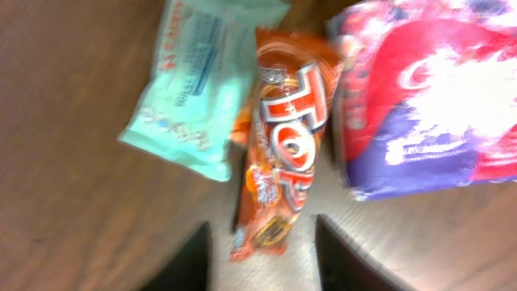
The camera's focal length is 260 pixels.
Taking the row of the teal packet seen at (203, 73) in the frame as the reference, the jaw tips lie below it.
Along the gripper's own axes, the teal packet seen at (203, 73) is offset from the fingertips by 33mm left, 43mm up and 97mm forward.
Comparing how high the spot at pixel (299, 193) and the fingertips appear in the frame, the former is higher.
